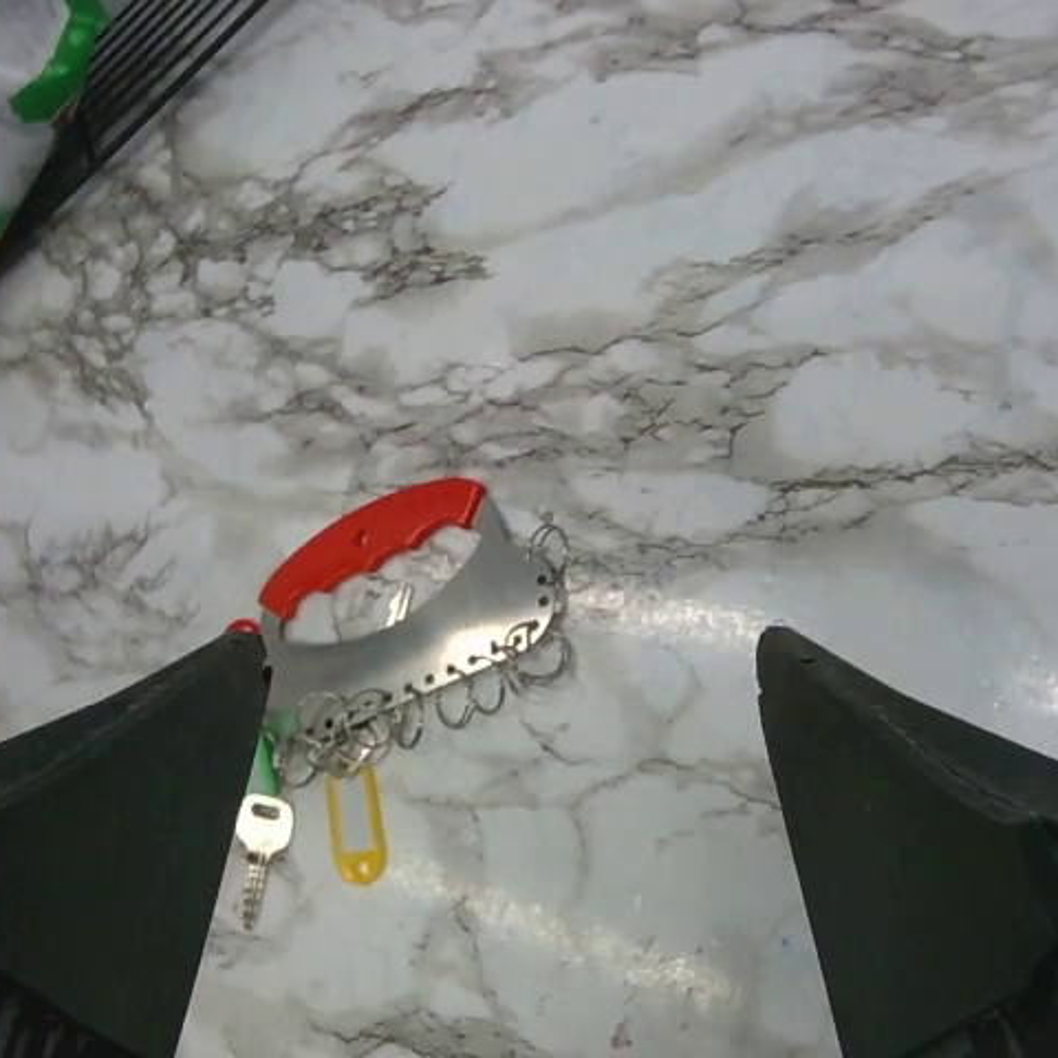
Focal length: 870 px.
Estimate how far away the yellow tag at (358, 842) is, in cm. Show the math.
Real size ≈ 4.1 cm
Opposite edges: (350, 778), (364, 885)
Apparent size = √((364 - 350)² + (885 - 778)²) = 108 px
Distance from the camera = focal length · real size / apparent size = 870 · 4.1 / 108 = 33.0 cm
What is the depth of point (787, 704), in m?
0.130
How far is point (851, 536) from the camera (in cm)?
29.2
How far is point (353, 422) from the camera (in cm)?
39.4
